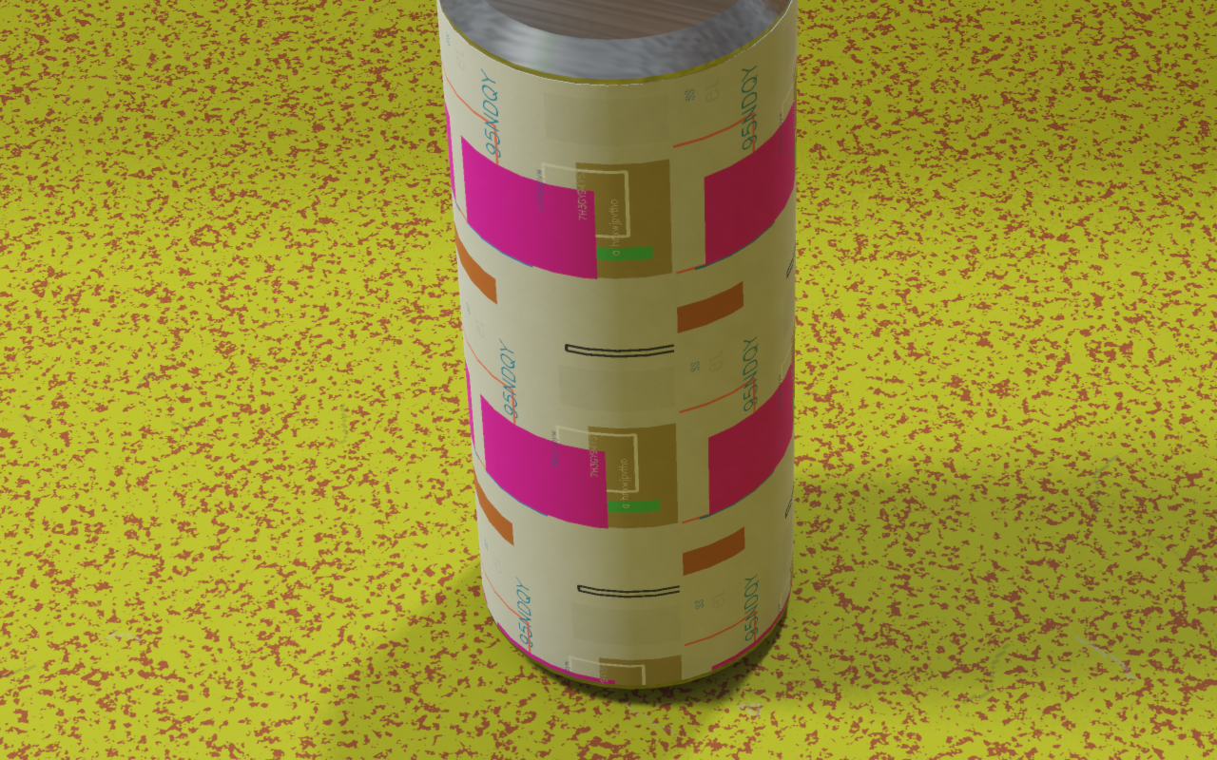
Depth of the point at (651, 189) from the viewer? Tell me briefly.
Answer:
Somewhere near 50.1 cm.
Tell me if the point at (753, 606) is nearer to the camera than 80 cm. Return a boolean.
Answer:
True
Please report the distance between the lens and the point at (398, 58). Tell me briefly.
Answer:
I'd estimate 71.0 cm.
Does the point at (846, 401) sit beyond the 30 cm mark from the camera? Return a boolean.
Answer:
True
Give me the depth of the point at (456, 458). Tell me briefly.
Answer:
I'd estimate 62.0 cm.
